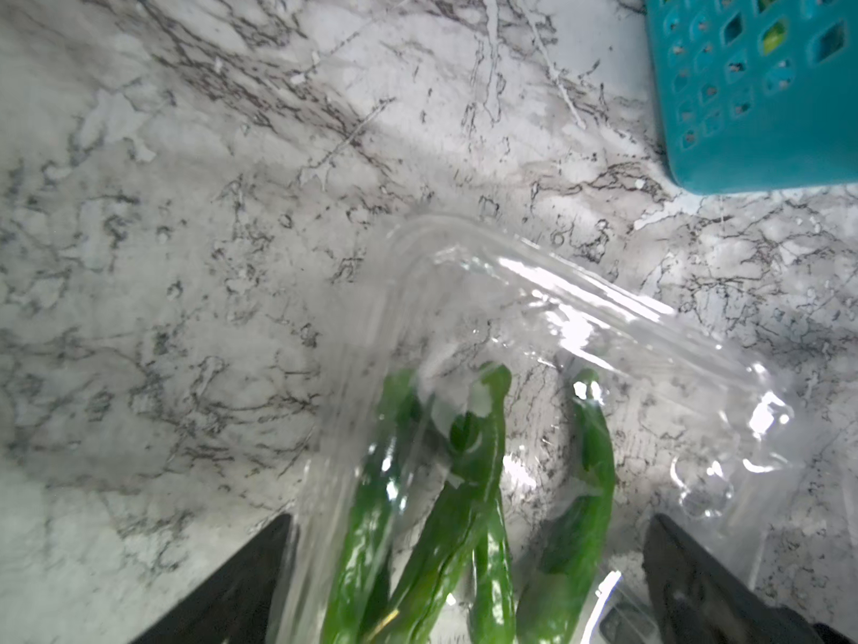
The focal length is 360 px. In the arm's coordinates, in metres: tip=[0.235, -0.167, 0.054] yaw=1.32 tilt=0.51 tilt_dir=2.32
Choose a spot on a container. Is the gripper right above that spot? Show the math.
Container: pixel (468, 300)
Where the gripper would land: (427, 459)
Offset right in the image ≈ 0.017 m
Offset up in the image ≈ 0.058 m
Image right, in the arm's axes = (cos(yaw), sin(yaw)) = (cos(1.32), sin(1.32)) = (0.248, 0.969)
Image up, in the arm's axes = (-sin(yaw), cos(yaw)) = (-0.969, 0.248)
Move = offset right × image right + offset up × image up = 0.017 × (0.248, 0.969) + 0.058 × (-0.969, 0.248) = (-0.052, 0.031) m
Target = tip + move = (0.235, -0.167) + (-0.052, 0.031) = (0.183, -0.136) m
Length of the move = √((-0.052)² + 0.031²) = 0.061 m
Lined up (within 0.02 m)? 0.061 ≥ 0.02, so no
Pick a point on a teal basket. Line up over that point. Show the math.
Teal basket: pixel (808, 92)
Where the gripper would land: (427, 459)
Offset right in the image ≈ 0.095 m
Offset up in the image ≈ 0.112 m
Image right, in the arm's axes = (cos(yaw), sin(yaw)) = (cos(1.32), sin(1.32)) = (0.248, 0.969)
Image up, in the arm's axes = (-sin(yaw), cos(yaw)) = (-0.969, 0.248)
Move = offset right × image right + offset up × image up = 0.095 × (0.248, 0.969) + 0.112 × (-0.969, 0.248) = (-0.085, 0.120) m
Target = tip + move = (0.235, -0.167) + (-0.085, 0.120) = (0.150, -0.047) m
Length of the move = √((-0.085)² + 0.120²) = 0.147 m
Lined up already (within 0.02 m)? 0.147 ≥ 0.02, so no
